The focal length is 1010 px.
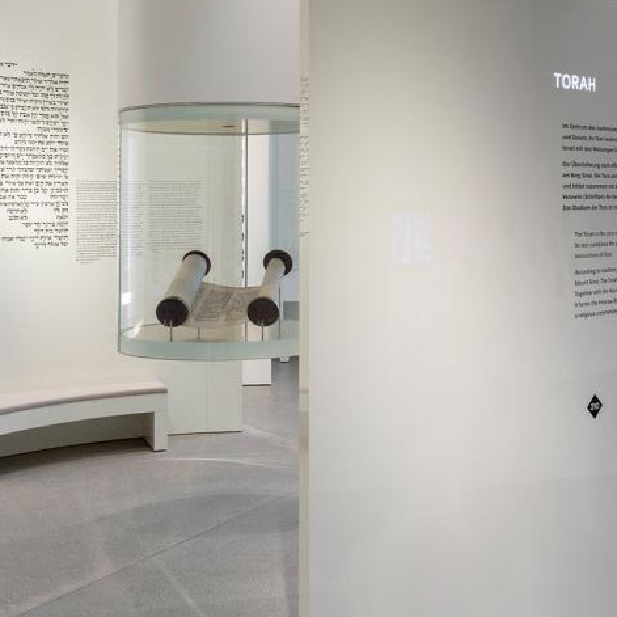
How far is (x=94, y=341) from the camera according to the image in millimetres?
5827

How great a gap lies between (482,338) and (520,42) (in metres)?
0.79

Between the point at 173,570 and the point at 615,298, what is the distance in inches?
74.5

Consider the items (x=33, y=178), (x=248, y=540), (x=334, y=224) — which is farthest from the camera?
(x=33, y=178)

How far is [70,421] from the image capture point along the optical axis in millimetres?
5442

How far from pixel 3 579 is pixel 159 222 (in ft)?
4.54

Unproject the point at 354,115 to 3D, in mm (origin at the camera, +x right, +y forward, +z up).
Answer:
(113, 2463, 473)

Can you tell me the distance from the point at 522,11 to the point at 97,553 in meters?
2.58

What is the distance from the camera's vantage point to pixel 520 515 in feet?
9.06

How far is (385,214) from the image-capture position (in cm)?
251

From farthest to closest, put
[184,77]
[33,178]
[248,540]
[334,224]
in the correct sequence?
[33,178], [248,540], [184,77], [334,224]

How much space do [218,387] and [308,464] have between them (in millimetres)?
3569

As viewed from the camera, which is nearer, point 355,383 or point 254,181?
point 355,383

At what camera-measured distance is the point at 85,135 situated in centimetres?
566

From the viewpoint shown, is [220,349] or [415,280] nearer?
[415,280]

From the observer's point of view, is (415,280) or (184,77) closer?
(415,280)

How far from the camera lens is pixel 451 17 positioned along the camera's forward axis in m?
2.53

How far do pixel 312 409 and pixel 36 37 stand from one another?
3.75 metres

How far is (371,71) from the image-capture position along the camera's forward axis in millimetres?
2464

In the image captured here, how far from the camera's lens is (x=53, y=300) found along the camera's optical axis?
5668 mm

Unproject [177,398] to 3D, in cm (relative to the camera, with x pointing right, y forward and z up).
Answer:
(-77, 604, -53)

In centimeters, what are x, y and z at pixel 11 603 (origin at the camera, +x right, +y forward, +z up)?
(-99, 348, -98)

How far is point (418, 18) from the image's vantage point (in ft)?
8.18
